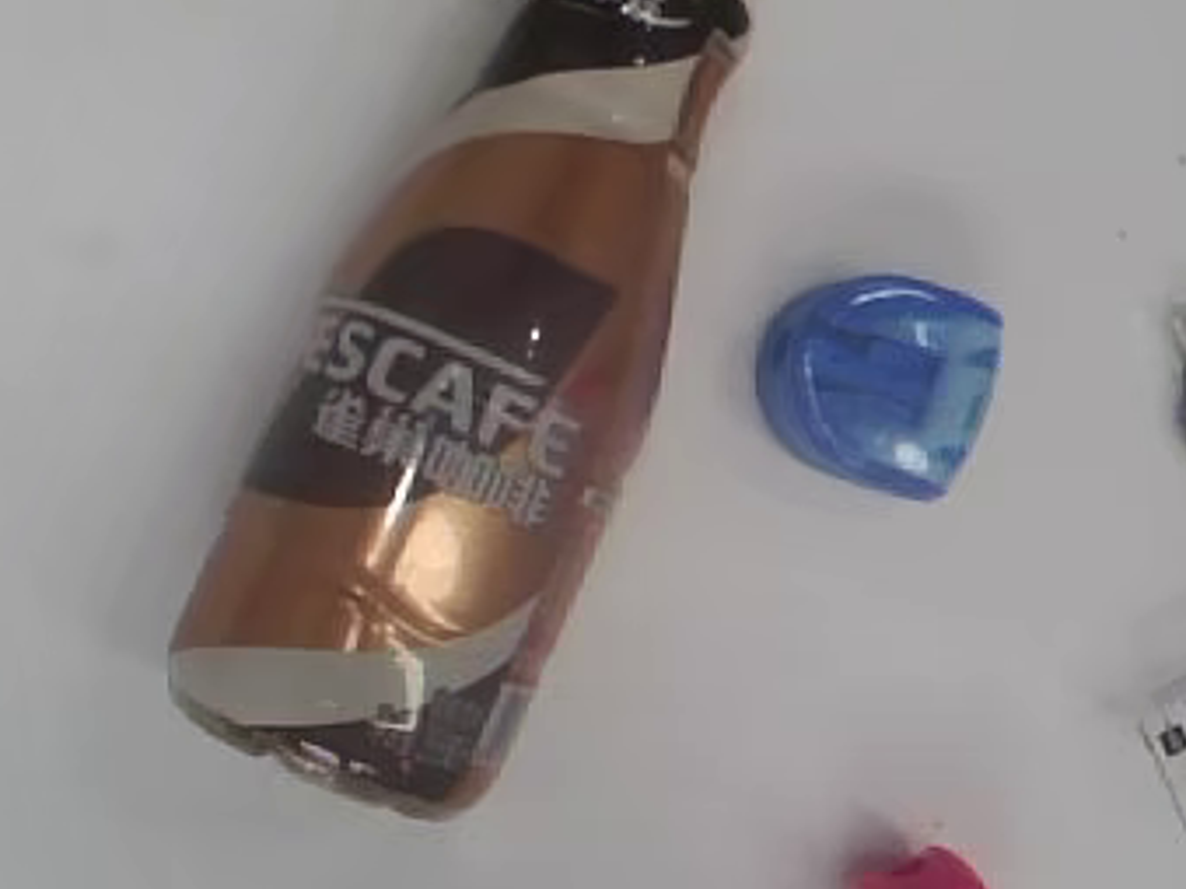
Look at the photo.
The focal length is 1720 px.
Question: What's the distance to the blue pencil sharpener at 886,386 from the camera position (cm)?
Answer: 30.2 cm

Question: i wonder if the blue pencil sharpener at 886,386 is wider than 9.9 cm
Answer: no

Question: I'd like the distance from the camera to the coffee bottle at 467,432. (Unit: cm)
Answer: 25.2 cm

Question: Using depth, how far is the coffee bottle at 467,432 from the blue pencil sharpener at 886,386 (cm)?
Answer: 9.1 cm

